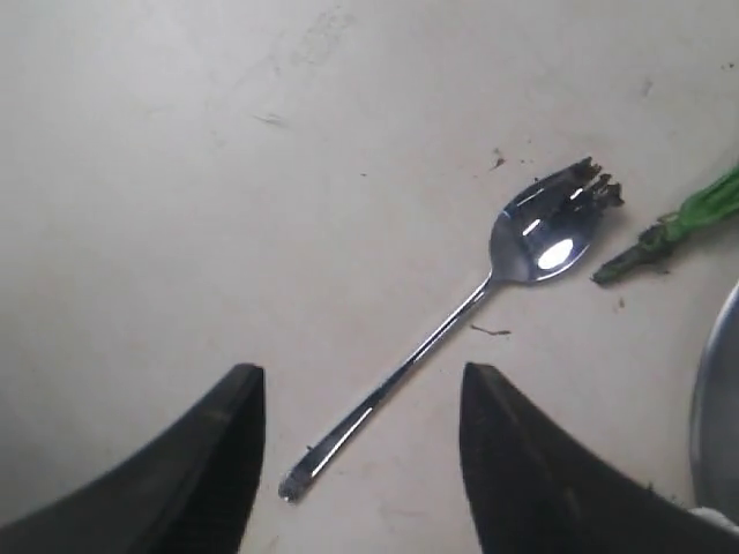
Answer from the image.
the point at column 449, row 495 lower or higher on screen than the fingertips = lower
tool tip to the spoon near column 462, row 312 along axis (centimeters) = 13.9
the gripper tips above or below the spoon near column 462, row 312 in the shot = below
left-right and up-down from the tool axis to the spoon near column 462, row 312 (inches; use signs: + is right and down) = [1.8, 1.8]
